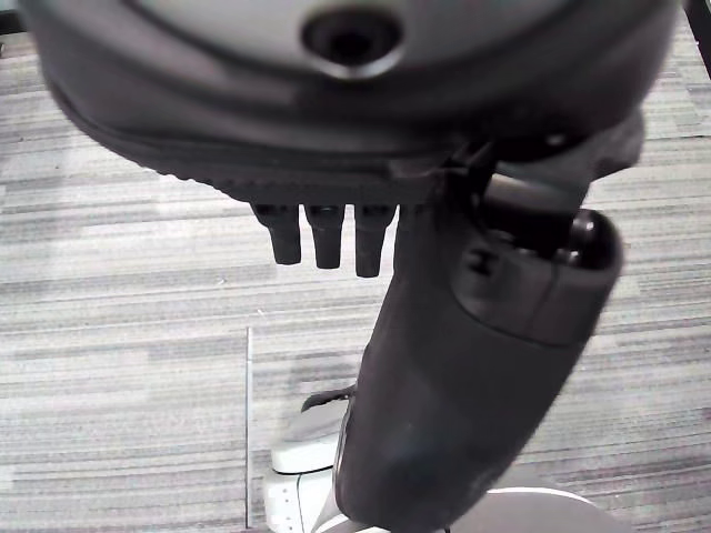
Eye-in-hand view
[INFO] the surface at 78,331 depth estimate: 0.625 m
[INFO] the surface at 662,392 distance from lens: 0.623 m
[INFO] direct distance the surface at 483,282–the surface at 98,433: 0.749 m
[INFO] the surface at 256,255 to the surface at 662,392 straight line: 0.816 m
